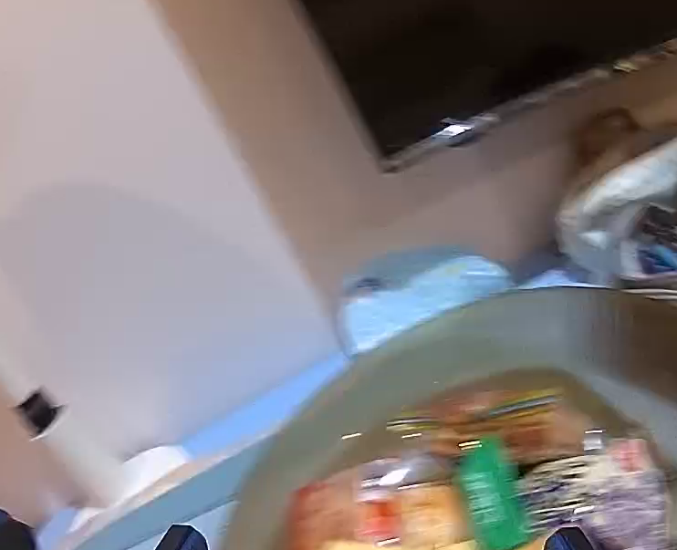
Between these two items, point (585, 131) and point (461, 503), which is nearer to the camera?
point (461, 503)

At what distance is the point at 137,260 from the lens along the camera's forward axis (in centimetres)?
47.9

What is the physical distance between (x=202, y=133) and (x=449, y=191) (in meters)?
0.22

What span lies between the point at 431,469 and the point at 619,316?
0.442 ft

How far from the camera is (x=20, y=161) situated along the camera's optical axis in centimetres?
43.1

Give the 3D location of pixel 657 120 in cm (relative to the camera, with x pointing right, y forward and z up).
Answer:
(29.8, 46.4, 16.2)

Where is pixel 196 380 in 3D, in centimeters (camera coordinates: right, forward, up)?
(-13.8, 52.6, -9.9)

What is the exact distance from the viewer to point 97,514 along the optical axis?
461 millimetres

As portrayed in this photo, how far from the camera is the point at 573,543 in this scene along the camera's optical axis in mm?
93

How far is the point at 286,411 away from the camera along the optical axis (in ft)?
1.62

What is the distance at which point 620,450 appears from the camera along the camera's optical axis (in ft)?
0.71

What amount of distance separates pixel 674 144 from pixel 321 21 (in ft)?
0.97

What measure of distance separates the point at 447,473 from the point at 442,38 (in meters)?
0.28

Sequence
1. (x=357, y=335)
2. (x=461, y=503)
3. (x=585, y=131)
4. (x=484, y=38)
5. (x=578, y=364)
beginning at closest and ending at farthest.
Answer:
(x=461, y=503)
(x=578, y=364)
(x=484, y=38)
(x=357, y=335)
(x=585, y=131)

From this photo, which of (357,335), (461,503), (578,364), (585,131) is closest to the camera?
(461,503)

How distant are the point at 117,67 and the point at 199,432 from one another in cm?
35.6

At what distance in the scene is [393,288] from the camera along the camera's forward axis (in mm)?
452

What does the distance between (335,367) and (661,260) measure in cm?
30.7

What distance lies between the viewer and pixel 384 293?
17.89 inches

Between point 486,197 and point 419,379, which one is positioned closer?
point 419,379

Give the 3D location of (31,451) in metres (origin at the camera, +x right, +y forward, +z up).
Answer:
(-0.336, 0.520, -0.174)

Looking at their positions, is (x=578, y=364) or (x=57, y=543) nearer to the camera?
(x=578, y=364)

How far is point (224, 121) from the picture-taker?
45.3 cm
